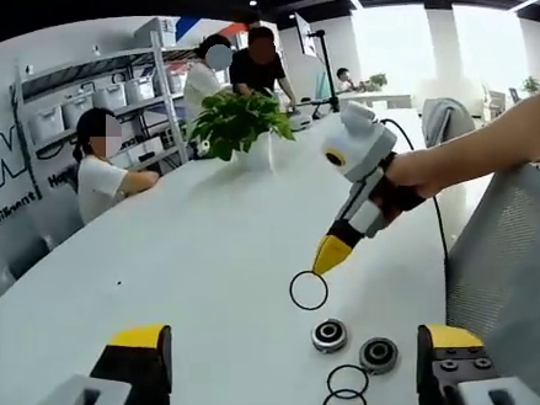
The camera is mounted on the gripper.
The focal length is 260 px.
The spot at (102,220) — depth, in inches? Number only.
35.0

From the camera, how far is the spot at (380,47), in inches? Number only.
173.3

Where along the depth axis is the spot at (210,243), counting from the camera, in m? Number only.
0.549

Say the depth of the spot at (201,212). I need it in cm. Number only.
71.3

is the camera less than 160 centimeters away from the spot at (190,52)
No

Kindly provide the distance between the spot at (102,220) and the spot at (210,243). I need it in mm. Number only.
645

